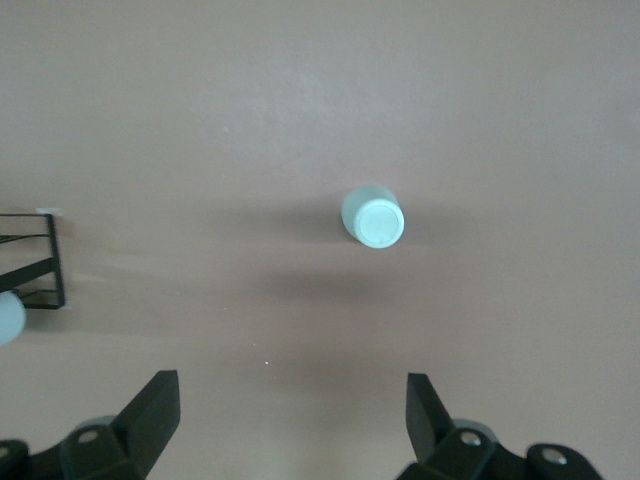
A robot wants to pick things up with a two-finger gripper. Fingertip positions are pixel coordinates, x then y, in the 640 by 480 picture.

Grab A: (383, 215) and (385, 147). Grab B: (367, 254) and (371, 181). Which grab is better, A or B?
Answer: B

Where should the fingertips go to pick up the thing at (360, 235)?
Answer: [[347, 237], [399, 195]]

